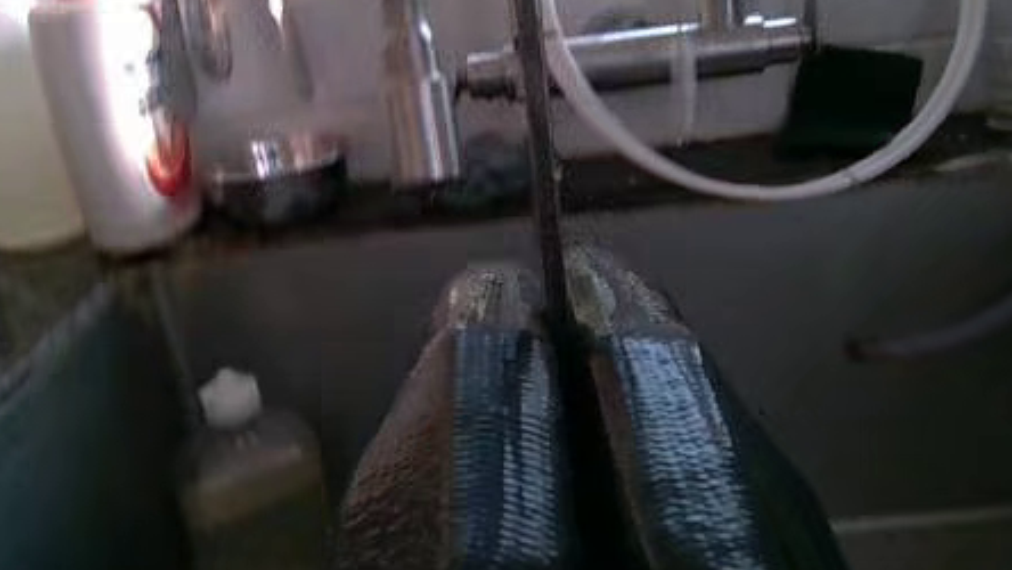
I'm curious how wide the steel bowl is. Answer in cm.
7.7 centimeters

